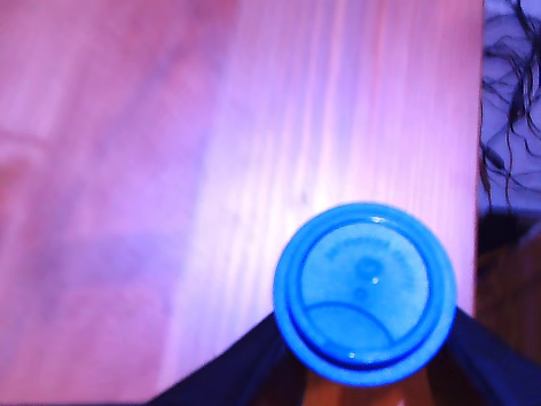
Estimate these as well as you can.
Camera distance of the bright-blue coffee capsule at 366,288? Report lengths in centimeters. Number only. 9.8
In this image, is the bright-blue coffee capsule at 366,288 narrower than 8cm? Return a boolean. true
